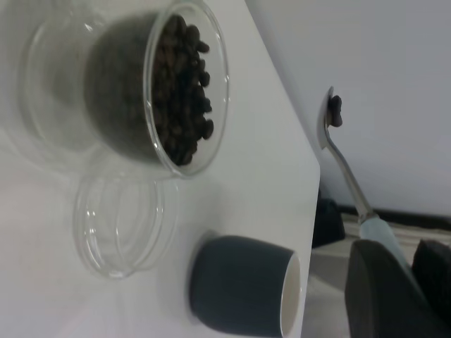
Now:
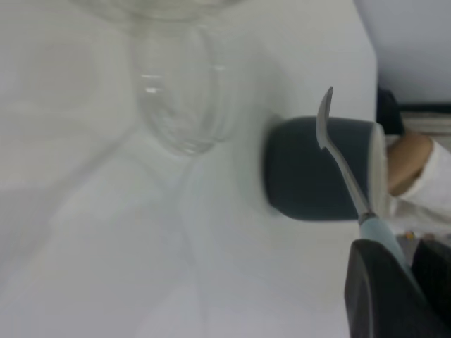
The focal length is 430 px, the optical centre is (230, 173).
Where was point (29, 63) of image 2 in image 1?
out of view
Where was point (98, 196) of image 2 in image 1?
[11, 324]
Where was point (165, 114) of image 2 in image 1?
[91, 241]
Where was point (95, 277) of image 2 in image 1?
out of view
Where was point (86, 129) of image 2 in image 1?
[10, 264]
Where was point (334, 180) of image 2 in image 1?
[247, 301]
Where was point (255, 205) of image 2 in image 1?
[173, 317]
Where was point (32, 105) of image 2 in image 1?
out of view
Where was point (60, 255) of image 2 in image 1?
out of view
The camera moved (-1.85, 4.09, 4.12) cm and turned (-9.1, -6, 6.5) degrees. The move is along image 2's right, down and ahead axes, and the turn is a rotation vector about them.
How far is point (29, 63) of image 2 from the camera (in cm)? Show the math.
Match in image 1: out of view, so can't triangulate
Estimated depth ≈ 17.0 cm
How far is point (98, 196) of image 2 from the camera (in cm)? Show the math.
Match in image 1: (11, 324)
Lens distortion: small
Without the rotation = (11, 324) rotated by (9.1, 6, -6.5) degrees = (86, 265)
Shift in y = 265 - 196 = 69 px
Pixels from centre = 265 - 173 = 92 px
Depth = (focal length * move down - pixels from centre * move ahead) / shift = (430 * 4.09 - 92 * 4.12) / 69 = (1758.7 - 379.04) / 69 = 1379.66 / 69 = 20.0 cm
